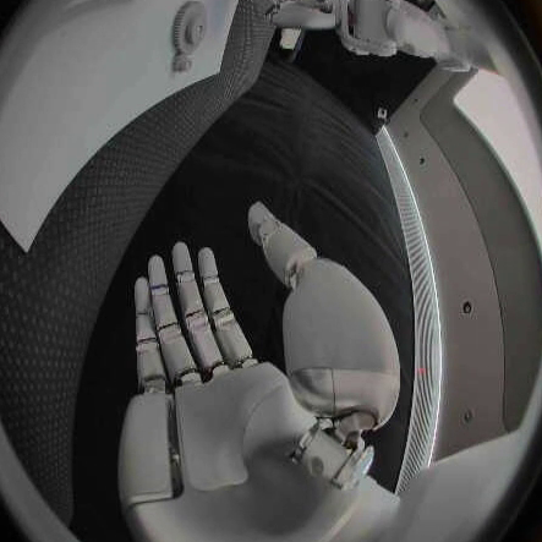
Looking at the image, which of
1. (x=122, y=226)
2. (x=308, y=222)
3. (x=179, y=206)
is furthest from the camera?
(x=308, y=222)

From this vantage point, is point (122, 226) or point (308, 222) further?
point (308, 222)

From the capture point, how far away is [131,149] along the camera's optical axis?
4.99 inches

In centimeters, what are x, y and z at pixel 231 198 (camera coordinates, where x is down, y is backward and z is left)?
(-11.8, -31.3, 7.8)

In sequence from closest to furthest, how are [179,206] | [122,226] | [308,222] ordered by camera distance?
[122,226] < [179,206] < [308,222]

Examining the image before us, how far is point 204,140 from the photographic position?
32.6 cm

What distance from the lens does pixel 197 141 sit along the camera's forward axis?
1.026 ft

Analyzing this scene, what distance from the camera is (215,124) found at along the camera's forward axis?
352 millimetres

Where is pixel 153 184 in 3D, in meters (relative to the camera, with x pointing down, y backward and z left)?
(-0.116, -0.212, 0.193)

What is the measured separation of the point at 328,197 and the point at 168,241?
1.317 feet

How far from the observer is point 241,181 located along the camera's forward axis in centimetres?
33.2

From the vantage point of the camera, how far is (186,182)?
0.283m

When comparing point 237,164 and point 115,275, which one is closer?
point 115,275

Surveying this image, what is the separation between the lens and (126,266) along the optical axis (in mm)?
197

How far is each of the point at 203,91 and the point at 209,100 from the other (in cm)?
5.2

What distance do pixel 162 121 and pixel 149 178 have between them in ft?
0.240

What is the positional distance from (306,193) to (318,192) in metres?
0.046

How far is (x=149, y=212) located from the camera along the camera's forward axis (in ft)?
0.777

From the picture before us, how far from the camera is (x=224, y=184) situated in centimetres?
31.5

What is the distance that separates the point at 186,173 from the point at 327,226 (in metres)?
0.341

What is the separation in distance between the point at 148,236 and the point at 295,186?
0.336 metres

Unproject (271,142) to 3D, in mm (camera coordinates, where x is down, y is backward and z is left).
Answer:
(-285, -401, -4)

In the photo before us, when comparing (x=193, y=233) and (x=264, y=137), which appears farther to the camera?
(x=264, y=137)
